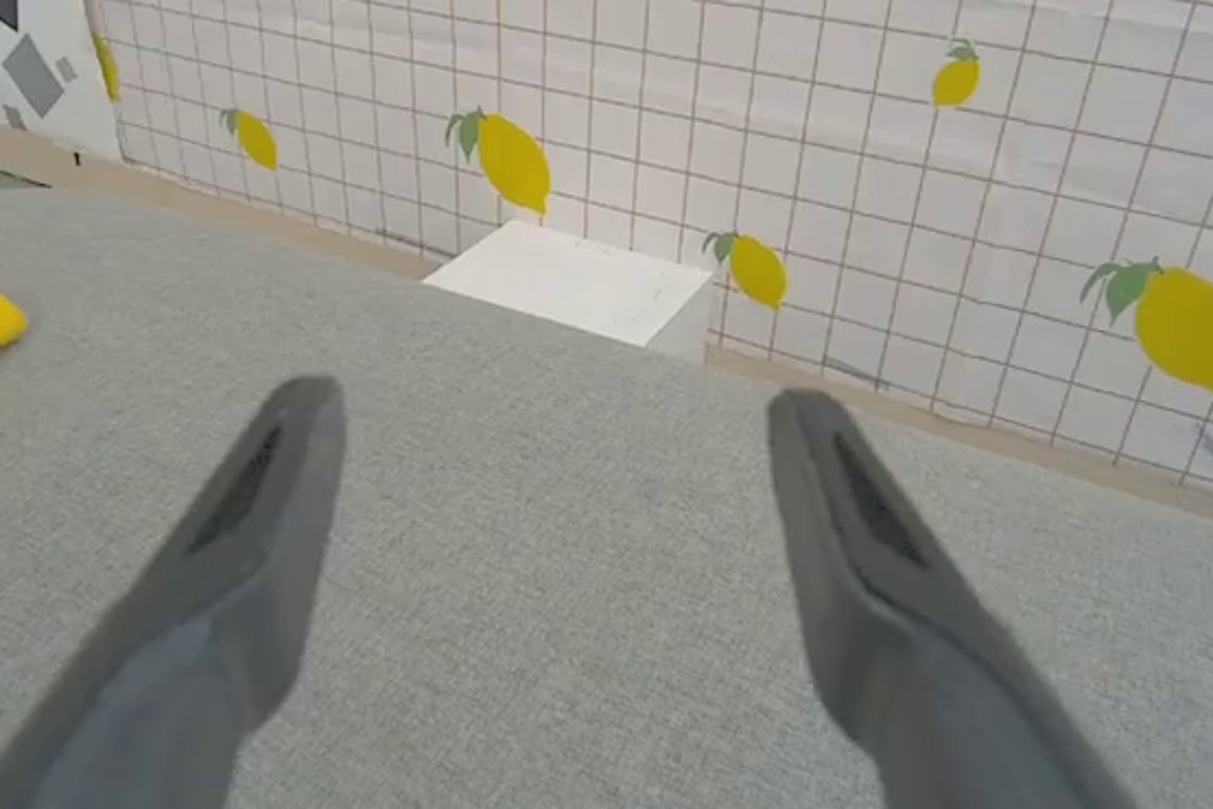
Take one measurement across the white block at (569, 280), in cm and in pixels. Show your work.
Real size ≈ 23.6 cm
Opposite edges: (463, 253), (708, 317)
Size in pixels = sqrt((708 - 463)^2 + (317 - 253)^2) = 253 px
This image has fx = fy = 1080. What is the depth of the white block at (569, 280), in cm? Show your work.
Distance from the camera = focal length * real size / size in pixels = 1080 * 23.6 / 253 = 100.7 cm
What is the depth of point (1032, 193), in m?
0.82
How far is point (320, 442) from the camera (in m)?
0.11
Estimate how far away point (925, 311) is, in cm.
90.4
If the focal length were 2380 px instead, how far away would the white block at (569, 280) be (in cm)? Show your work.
Distance from the camera = focal length * real size / size in pixels = 2380 * 23.6 / 253 = 222.0 cm
